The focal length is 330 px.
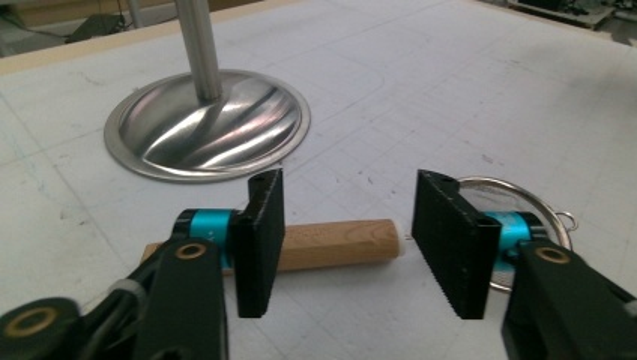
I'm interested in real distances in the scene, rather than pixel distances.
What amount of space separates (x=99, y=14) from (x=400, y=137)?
245.2 centimetres

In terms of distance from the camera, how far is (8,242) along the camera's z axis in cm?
16.3

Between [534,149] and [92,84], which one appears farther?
[92,84]

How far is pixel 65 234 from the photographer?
6.63 inches

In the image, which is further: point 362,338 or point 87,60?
point 87,60

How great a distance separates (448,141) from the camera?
0.815 ft

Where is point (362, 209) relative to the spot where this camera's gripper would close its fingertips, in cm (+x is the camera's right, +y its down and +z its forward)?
(1.7, 1.0, 8.1)

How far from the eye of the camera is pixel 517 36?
42.9 centimetres

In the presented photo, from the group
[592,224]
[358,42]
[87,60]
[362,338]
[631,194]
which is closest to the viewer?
[362,338]

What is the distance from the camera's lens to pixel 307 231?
158 mm

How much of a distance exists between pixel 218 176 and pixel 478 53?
1.114 ft

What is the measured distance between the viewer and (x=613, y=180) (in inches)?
8.97

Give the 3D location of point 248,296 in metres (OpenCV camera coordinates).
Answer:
(-0.017, 0.028, 0.078)

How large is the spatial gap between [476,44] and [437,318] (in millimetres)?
371

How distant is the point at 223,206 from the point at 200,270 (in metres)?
0.131

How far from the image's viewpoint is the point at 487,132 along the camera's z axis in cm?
26.1

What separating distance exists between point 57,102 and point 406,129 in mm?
275

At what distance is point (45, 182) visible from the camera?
19.4 centimetres

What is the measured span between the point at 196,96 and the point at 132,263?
13.2 cm

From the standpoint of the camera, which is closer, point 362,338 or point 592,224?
point 362,338

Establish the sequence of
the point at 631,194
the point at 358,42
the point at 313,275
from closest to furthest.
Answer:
the point at 313,275
the point at 631,194
the point at 358,42

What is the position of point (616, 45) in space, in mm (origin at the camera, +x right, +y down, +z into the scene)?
(395, -178, 430)

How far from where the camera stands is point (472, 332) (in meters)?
0.145

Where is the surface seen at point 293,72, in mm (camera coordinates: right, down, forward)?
(-24, -104, 315)

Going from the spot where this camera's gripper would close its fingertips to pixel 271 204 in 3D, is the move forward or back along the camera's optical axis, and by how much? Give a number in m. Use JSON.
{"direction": "back", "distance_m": 0.023}

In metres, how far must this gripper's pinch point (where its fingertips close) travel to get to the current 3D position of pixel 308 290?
0.063

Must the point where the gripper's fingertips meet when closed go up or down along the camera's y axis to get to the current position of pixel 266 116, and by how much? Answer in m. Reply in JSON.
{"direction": "up", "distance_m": 0.056}
